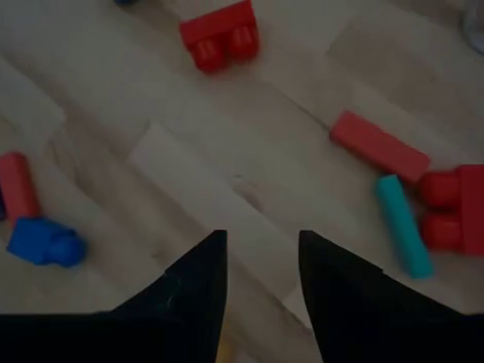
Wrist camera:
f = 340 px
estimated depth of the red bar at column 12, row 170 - 32 cm
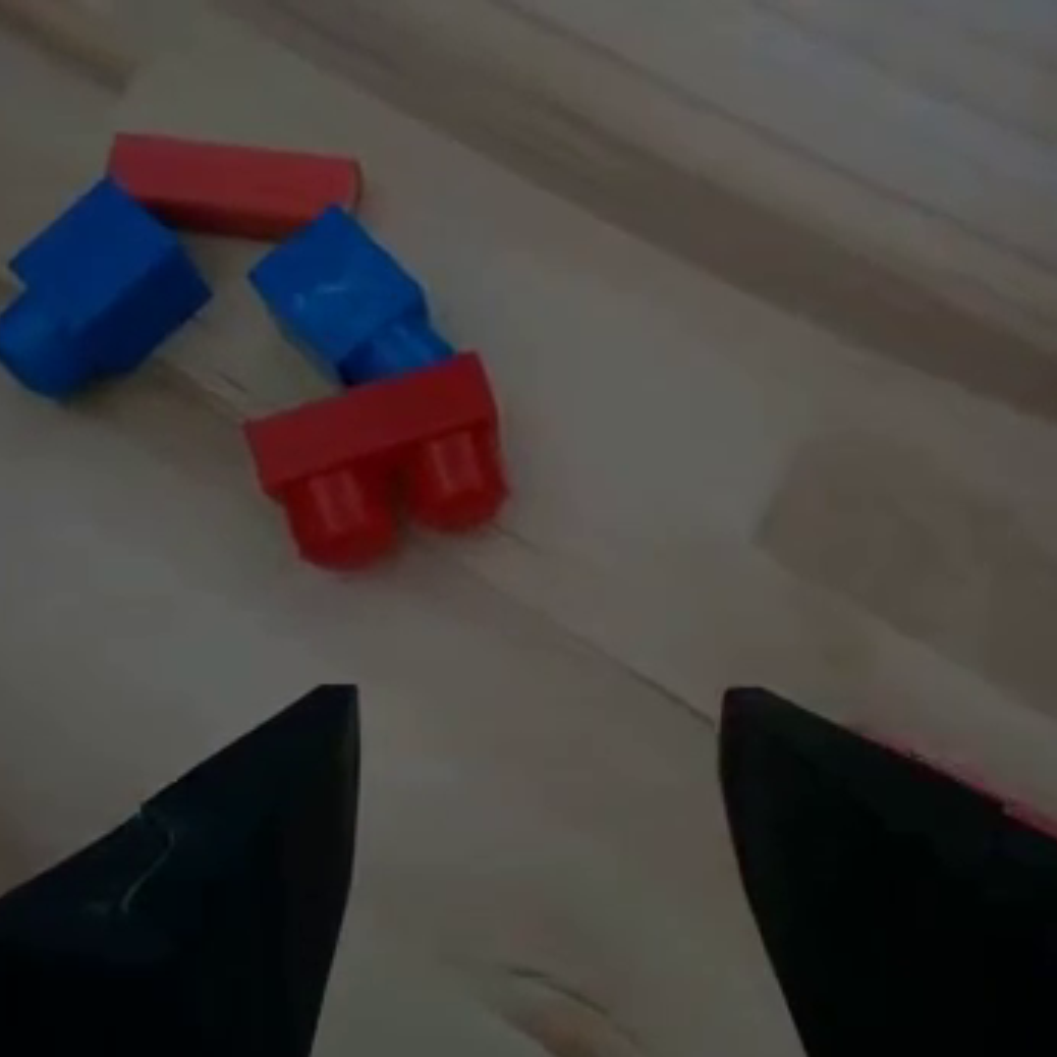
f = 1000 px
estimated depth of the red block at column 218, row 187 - 30 cm
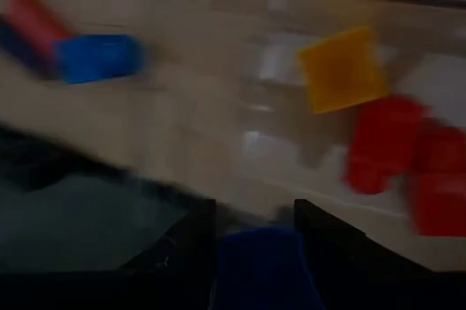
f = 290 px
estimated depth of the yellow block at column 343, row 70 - 13 cm
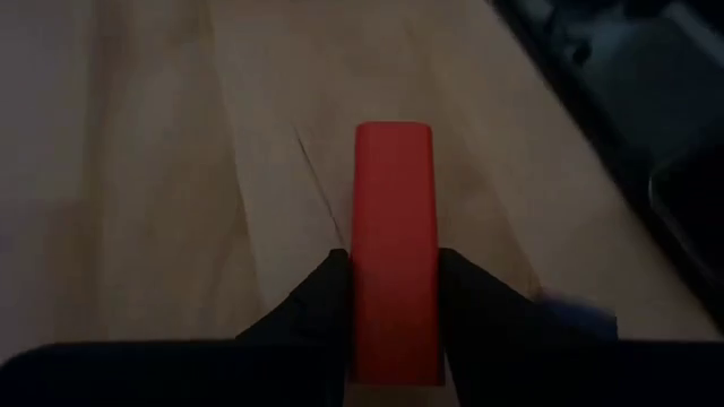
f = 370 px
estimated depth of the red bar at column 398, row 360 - 9 cm
